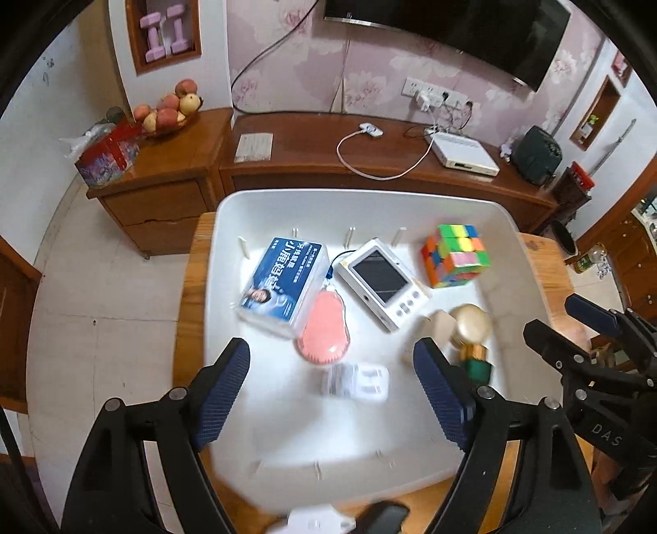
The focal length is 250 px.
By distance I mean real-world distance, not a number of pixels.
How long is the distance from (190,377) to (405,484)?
0.200 metres

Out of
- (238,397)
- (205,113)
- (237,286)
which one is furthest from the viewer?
(205,113)

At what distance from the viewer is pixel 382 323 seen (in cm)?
24.5

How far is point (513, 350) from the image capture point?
22.2 centimetres

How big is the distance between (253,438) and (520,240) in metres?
0.331

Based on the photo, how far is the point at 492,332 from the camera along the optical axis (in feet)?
0.829

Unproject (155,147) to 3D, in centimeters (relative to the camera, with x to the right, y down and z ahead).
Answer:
(-55.7, -40.8, 59.1)

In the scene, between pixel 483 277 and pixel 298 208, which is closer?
pixel 298 208

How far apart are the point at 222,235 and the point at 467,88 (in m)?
1.225

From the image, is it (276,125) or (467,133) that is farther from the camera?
(467,133)

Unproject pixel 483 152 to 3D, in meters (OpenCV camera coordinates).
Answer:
(0.703, -0.559, 0.900)

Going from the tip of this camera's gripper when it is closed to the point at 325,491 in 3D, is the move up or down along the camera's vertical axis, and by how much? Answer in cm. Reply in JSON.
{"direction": "down", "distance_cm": 10.5}

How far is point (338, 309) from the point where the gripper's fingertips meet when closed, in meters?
0.101

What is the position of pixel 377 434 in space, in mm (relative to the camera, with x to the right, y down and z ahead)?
(43, 145, 194)

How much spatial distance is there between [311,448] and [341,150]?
85.5cm

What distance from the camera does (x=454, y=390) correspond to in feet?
0.238

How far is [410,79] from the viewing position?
0.775m

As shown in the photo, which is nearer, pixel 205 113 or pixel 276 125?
pixel 205 113

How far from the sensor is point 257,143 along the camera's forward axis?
780 millimetres

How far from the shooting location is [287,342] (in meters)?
0.225

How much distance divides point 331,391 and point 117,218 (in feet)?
3.075

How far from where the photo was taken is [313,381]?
21.1cm

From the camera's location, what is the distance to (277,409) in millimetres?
195

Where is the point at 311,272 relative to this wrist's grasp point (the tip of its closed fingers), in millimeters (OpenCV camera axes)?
(-15, -36, 81)

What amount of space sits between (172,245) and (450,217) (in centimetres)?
97.2

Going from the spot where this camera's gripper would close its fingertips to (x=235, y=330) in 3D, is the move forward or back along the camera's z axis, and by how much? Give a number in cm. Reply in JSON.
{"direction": "forward", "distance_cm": 7.0}

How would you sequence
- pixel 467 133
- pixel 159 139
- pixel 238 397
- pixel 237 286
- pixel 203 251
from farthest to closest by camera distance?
pixel 467 133, pixel 159 139, pixel 203 251, pixel 237 286, pixel 238 397
